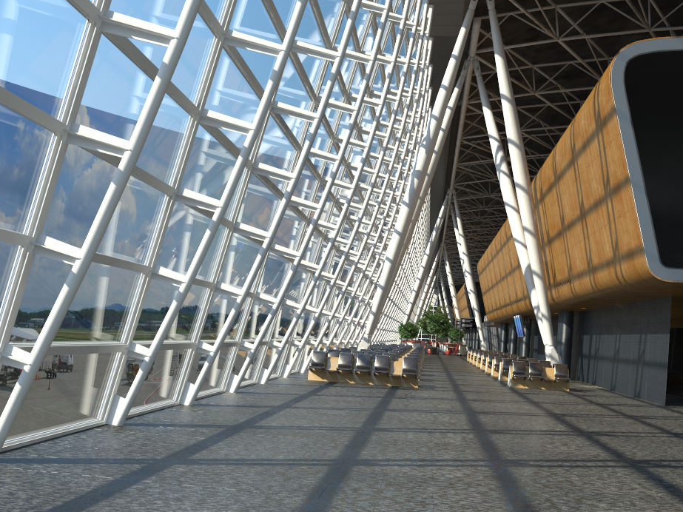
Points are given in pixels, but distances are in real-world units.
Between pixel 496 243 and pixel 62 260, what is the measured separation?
35.4 meters

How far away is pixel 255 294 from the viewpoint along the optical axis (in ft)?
47.0

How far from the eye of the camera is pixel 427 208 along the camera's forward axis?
5485cm

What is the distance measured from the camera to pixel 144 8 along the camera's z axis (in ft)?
24.1

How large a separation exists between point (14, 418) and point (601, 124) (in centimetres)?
1467

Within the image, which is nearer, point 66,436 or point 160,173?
point 66,436

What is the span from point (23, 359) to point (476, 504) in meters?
4.50

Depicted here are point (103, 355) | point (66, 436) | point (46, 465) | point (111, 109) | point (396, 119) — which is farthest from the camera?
point (396, 119)

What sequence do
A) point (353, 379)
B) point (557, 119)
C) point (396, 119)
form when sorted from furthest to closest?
point (557, 119)
point (396, 119)
point (353, 379)

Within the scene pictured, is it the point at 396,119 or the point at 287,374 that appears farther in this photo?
the point at 396,119

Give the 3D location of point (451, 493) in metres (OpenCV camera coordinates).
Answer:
(1.05, 2.26, 6.01)

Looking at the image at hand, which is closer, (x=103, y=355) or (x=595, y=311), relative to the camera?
(x=103, y=355)

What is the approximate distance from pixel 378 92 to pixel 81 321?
14.3 metres

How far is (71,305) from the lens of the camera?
740 centimetres

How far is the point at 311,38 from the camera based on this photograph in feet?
43.7

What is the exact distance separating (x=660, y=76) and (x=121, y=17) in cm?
1437

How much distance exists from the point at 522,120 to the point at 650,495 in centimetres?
4460

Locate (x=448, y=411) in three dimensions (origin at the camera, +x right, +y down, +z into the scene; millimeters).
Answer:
(2179, 3158, 13074)

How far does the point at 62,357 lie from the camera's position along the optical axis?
7.50 meters

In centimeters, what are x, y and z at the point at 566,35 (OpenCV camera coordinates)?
(1157, -1123, 3524)

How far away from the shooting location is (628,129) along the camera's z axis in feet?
49.8

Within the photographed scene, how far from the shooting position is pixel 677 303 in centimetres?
2069

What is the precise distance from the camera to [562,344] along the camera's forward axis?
2873 centimetres
